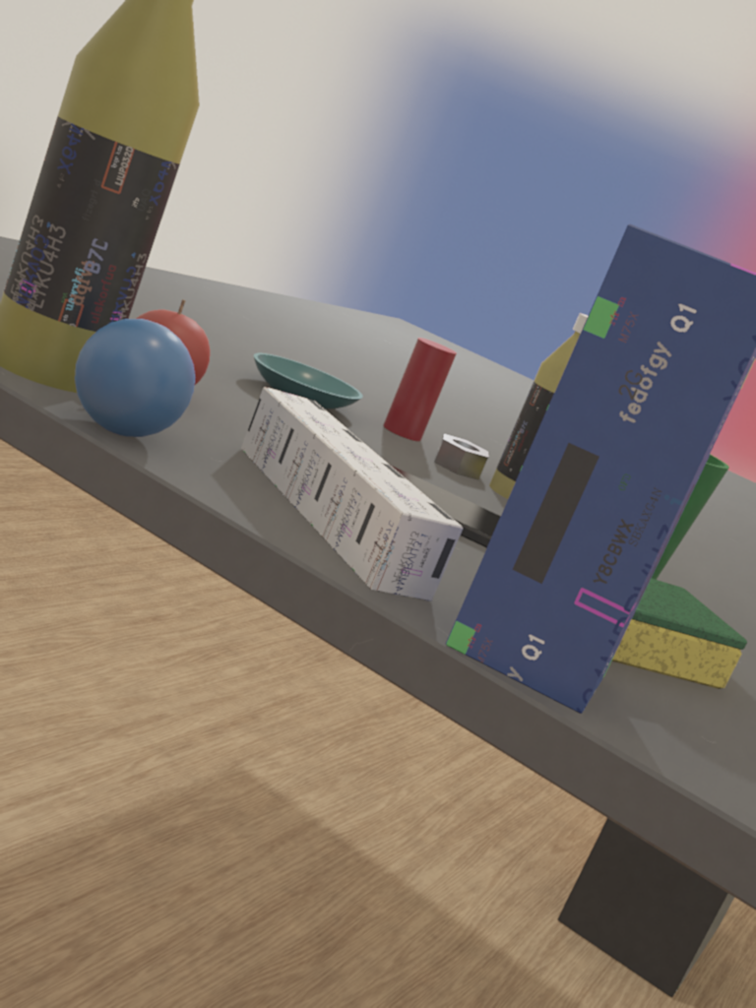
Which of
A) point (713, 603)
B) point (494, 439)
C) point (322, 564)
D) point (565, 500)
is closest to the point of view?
point (565, 500)

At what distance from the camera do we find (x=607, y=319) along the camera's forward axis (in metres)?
0.512

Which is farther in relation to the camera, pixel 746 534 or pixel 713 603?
pixel 746 534

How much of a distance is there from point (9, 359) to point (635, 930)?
1831mm

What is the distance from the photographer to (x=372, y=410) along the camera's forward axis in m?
1.051

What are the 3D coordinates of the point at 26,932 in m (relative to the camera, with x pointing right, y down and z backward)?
(-0.497, 0.605, -1.671)

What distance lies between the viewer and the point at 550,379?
897mm

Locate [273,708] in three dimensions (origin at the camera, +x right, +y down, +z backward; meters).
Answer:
(-0.233, 0.454, -2.630)

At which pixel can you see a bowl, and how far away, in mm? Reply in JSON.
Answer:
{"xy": [307, 378], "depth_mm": 1014}

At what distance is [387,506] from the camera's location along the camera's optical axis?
1.936 feet

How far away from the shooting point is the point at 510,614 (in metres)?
0.542

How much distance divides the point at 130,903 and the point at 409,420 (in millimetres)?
1151

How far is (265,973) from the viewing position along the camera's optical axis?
1785 mm

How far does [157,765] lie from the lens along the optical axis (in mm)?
2221

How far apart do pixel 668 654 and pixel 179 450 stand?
30.0 centimetres

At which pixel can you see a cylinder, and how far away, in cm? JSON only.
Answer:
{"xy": [419, 389], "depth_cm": 97.8}

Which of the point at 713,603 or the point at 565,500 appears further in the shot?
the point at 713,603

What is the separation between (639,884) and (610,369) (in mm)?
1849

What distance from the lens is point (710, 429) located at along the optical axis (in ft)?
1.650
